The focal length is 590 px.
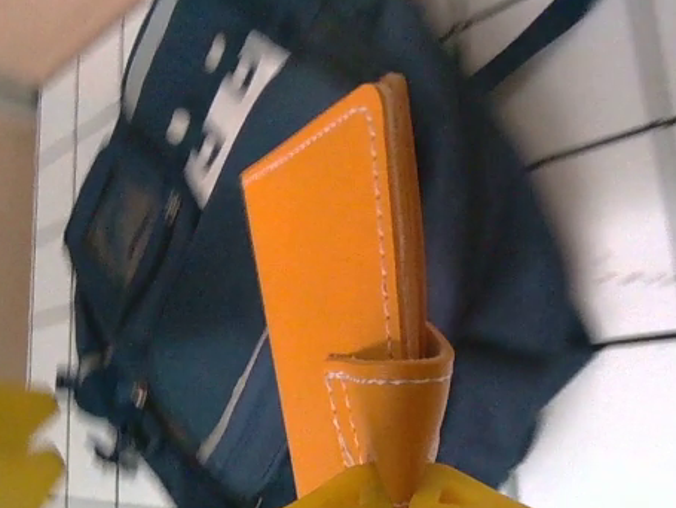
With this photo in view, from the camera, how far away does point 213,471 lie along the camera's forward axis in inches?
14.46

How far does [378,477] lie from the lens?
0.083 m

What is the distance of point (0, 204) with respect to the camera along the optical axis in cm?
80.6

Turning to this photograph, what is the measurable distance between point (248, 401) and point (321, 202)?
245 millimetres

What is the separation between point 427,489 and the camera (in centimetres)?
7.9

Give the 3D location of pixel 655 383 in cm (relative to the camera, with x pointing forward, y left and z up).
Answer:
(25.4, -14.5, -5.9)

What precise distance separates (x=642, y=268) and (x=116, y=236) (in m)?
0.400

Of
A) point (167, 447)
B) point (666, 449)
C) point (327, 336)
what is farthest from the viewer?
point (167, 447)

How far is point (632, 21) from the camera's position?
0.287 metres

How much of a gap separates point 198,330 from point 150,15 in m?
0.271

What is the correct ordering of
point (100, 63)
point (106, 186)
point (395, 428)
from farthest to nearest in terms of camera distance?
point (100, 63), point (106, 186), point (395, 428)

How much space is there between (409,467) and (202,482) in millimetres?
335

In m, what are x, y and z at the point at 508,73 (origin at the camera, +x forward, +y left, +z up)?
(0.328, -0.096, 0.101)

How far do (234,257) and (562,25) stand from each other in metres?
0.233

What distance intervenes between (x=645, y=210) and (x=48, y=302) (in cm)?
64.3

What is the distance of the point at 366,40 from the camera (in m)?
0.326

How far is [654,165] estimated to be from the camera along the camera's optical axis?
26.9 cm

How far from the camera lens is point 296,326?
0.130m

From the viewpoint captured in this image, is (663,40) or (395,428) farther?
(663,40)

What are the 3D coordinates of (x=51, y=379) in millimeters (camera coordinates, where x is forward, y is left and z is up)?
(664, 315, -139)

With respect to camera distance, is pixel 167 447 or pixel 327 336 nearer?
pixel 327 336

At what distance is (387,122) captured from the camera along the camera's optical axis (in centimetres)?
9.5
